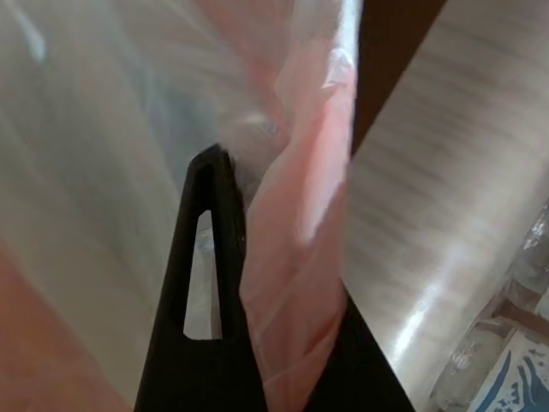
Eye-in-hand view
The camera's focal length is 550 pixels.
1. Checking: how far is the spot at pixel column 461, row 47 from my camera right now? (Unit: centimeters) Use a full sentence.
Relative to the camera, the spot at pixel column 461, row 47 sits at a depth of 25.1 cm.
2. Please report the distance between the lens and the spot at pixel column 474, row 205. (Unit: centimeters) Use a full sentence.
Seen from the camera, the spot at pixel column 474, row 205 lies at a depth of 23.1 cm.
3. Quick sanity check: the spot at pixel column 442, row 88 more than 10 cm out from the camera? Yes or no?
Yes
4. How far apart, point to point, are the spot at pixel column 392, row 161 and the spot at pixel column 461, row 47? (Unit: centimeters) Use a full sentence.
The direct distance between the spot at pixel column 392, row 161 and the spot at pixel column 461, row 47 works out to 5.8 cm.
